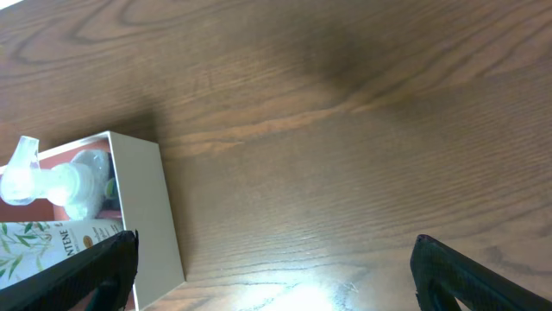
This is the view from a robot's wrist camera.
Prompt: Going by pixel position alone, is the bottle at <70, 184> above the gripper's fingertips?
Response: Yes.

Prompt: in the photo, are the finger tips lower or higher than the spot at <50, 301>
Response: The finger tips are higher in the photo.

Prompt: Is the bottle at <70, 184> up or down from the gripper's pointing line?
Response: To aim directly at the bottle at <70, 184>, the end effector must shift, in its own frame, down.

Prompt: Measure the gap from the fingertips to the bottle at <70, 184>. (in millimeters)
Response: The fingertips are 253 mm from the bottle at <70, 184>.

